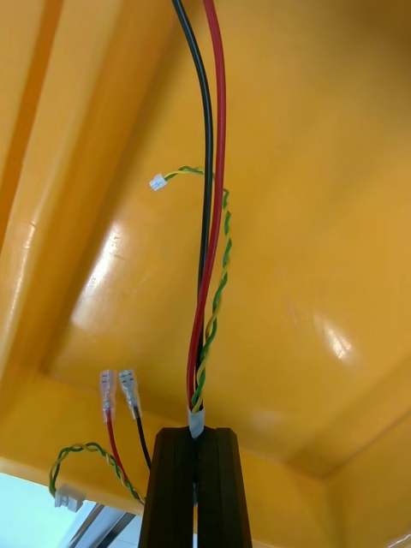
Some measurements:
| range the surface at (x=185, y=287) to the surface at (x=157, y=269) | 2.1 cm |
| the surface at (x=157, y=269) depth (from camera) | 20.9 cm |
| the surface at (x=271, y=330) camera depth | 22.7 cm |
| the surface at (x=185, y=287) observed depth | 21.4 cm |
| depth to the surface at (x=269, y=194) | 18.4 cm |
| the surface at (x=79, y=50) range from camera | 10.2 cm |
